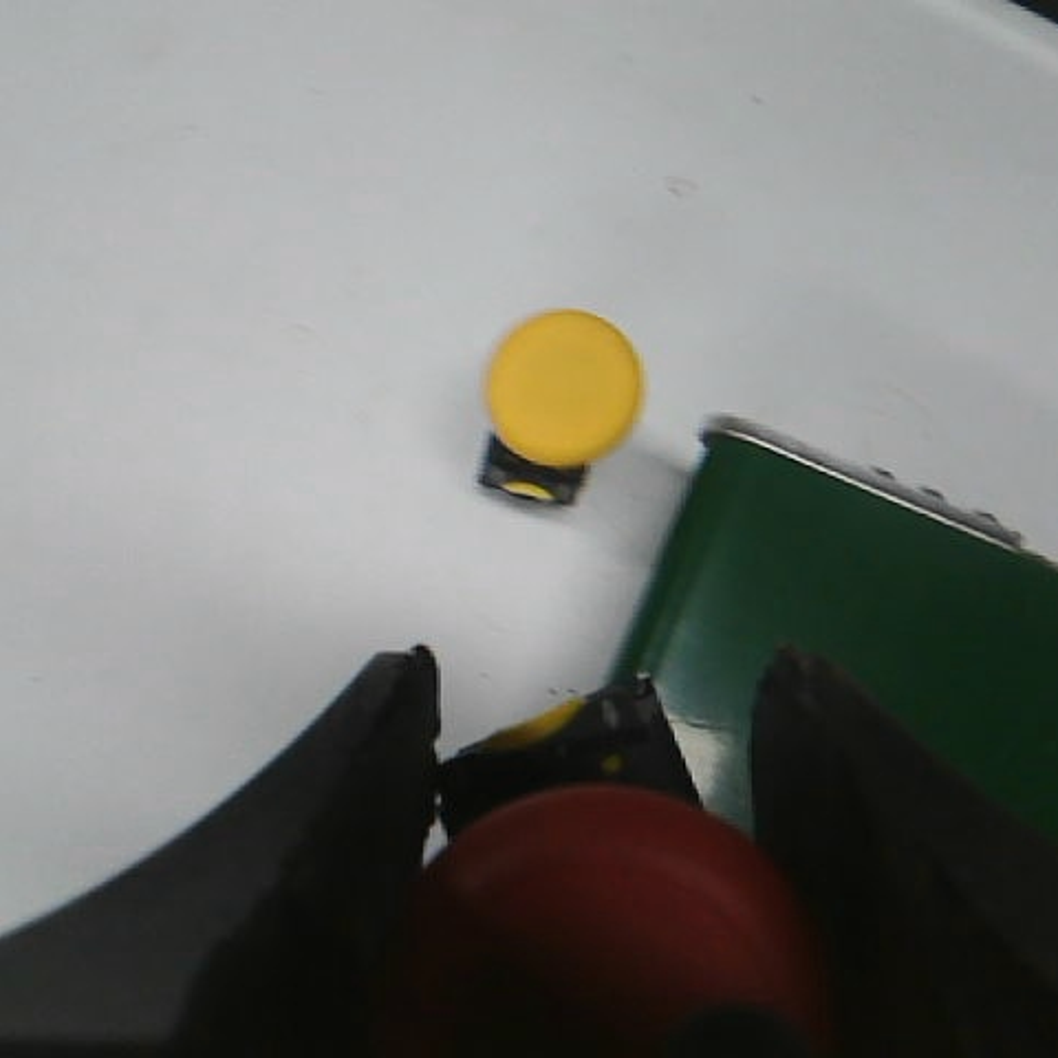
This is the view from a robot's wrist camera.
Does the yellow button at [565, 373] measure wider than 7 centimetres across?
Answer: no
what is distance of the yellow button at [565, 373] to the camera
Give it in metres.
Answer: 0.25
